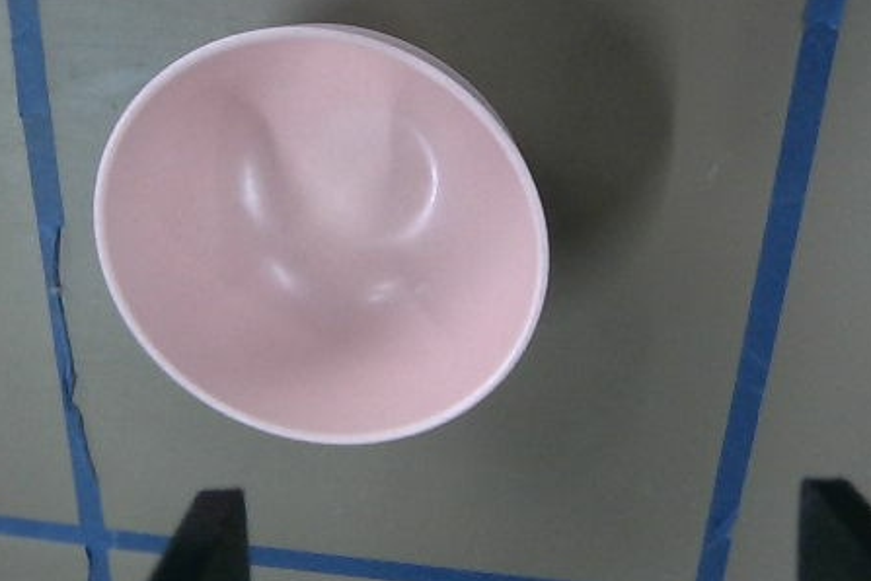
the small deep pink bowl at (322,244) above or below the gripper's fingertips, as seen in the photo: Above.
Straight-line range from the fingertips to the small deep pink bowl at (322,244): 143 mm.
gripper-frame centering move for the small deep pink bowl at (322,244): Left: 54 mm, up: 23 mm.
